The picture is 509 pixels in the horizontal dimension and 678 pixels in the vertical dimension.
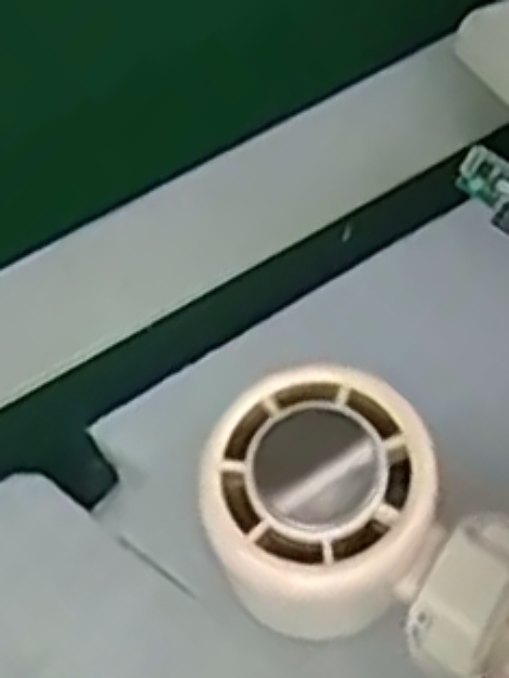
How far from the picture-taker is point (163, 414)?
37.8 cm

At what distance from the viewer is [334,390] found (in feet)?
1.034

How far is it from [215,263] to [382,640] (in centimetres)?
14.8

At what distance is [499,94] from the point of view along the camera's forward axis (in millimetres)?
409

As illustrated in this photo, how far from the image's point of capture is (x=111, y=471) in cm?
37.2

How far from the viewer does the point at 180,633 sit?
0.346m

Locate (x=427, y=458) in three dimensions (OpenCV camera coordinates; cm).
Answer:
(4.1, 2.8, 31.1)

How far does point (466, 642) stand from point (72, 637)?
0.341 feet

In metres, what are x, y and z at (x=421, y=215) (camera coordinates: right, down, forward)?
(0.050, -0.037, 0.386)

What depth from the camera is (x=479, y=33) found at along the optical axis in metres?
0.416

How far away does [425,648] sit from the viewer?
1.026 ft

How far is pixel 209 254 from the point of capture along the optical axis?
0.436 meters

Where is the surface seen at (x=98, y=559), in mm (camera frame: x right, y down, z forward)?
(-41, 58, 356)

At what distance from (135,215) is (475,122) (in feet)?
0.378

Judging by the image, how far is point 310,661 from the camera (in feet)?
1.113
